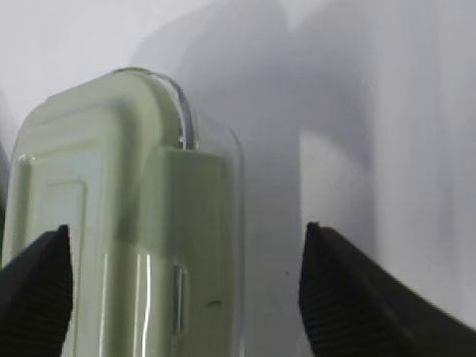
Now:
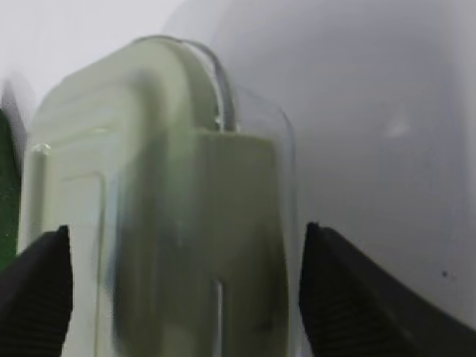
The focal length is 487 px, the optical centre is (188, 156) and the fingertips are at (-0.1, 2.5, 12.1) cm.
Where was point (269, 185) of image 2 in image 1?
[221, 193]
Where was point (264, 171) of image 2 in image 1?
[217, 181]
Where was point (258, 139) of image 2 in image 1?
[213, 155]
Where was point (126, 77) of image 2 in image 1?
[106, 101]
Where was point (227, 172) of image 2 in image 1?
[188, 181]
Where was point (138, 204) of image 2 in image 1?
[116, 208]
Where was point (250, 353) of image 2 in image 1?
[203, 322]
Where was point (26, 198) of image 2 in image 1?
[12, 201]
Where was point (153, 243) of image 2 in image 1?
[129, 240]
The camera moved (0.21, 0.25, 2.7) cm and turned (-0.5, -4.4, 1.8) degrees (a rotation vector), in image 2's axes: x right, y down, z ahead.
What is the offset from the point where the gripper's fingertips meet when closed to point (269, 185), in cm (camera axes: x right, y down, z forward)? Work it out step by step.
Same point in image 1: (221, 193)
Lens distortion: small
Corrected for the turn = (221, 193) rotated by (0.5, 4.4, -1.8) degrees = (260, 187)
Parallax in x = 260 - 269 = -9 px, too small to triangulate
Depth: about 11.5 cm
Right of the camera = (x - centre x) * depth / focal length = (269 - 188) * 11.5 / 487 = 1.9 cm
Down from the camera = (y - centre y) * depth / focal length = (185 - 156) * 11.5 / 487 = 0.7 cm
Offset = (right, down, depth) - fingertips = (1.9, 0.7, 11.5) - (-0.1, 2.5, 12.1) = (2.0, -1.8, -0.6) cm
Would the fingertips close on that exact spot? no
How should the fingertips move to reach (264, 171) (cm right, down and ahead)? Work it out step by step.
Same point in image 1: (217, 181)
Lens distortion: small
Corrected for the turn = (217, 181) rotated by (0.5, 4.4, -1.8) degrees = (255, 175)
Parallax in x = 255 - 264 = -9 px, too small to triangulate
Depth: about 11.4 cm
Right of the camera = (x - centre x) * depth / focal length = (264 - 188) * 11.4 / 487 = 1.8 cm
Down from the camera = (y - centre y) * depth / focal length = (171 - 156) * 11.4 / 487 = 0.4 cm
Offset = (right, down, depth) - fingertips = (1.8, 0.4, 11.4) - (-0.1, 2.5, 12.1) = (1.9, -2.1, -0.7) cm
Would the fingertips close on that exact spot? no
